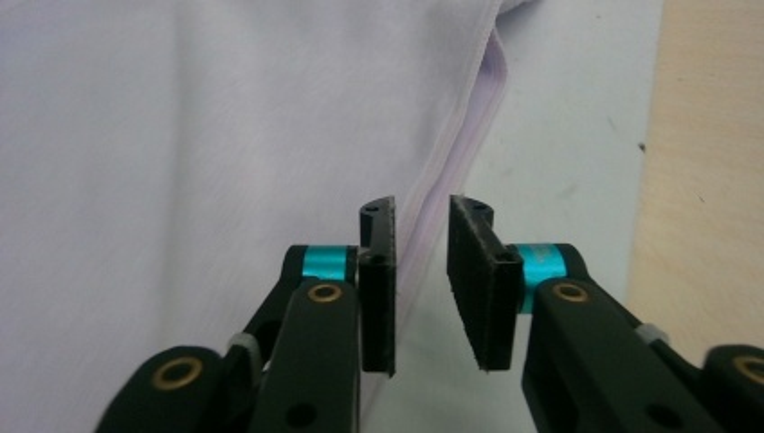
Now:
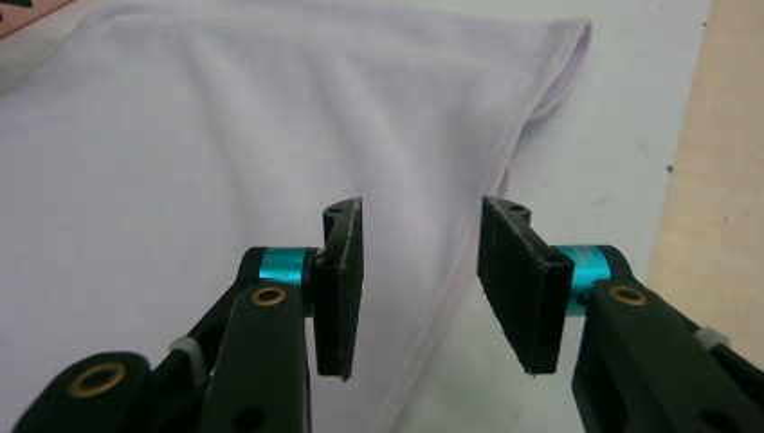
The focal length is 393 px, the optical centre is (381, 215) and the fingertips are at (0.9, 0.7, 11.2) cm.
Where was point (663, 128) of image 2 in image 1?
[632, 101]
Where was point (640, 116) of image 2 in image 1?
[605, 87]
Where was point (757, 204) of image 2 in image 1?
[733, 180]
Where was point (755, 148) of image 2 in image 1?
[726, 118]
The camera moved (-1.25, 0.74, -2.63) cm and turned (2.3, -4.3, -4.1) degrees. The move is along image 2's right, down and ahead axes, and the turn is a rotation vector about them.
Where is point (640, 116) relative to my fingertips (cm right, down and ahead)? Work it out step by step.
In image 1: (605, 87)
Lens distortion: small
Corrected for the turn = (605, 87) rotated by (-2.3, 4.3, 4.1) degrees = (651, 116)
Disparity in x = 651 − 640 = 11 px
Pixels from centre = 651 − 381 = 270 px
Depth = (focal length × move right − pixels from centre × move ahead) ÷ disparity = (393 × (-1.25) − 270 × (-2.63)) ÷ 11 = (-491.25 − (-710.1)) ÷ 11 = 218.85 ÷ 11 = 19.9 cm
Right of the camera ≈ 13.3 cm
Down from the camera ≈ -5.1 cm
From the fingertips = (right, down, depth) − fingertips = (13.3, -5.1, 19.9) − (0.9, 0.7, 11.2) = (12.4, -5.8, 8.7) cm
If I closed now, would that point be between the fingertips? no
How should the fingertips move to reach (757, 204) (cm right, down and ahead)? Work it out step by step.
In image 1: (733, 180)
Lens distortion: small
Corrected for the turn = (733, 180) rotated by (-2.3, 4.3, 4.1) degrees = (791, 222)
Disparity in x = 791 − 757 = 34 px
Pixels from centre = 791 − 381 = 410 px
Depth = (focal length × move right − pixels from centre × move ahead) ÷ disparity = (393 × (-1.25) − 410 × (-2.63)) ÷ 34 = (-491.25 − (-1078.3)) ÷ 34 = 587.05 ÷ 34 = 17.3 cm
Right of the camera = (x − centre x) × depth ÷ focal length = (757 − 381) × 17.3 ÷ 393 = 16.6 cm
Down from the camera = (y − centre y) × depth ÷ focal length = (204 − 215) × 17.3 ÷ 393 = -0.5 cm
From the fingertips = (right, down, depth) − fingertips = (16.6, -0.5, 17.3) − (0.9, 0.7, 11.2) = (15.7, -1.2, 6.1) cm
If I closed now, would that point be between the fingertips? no
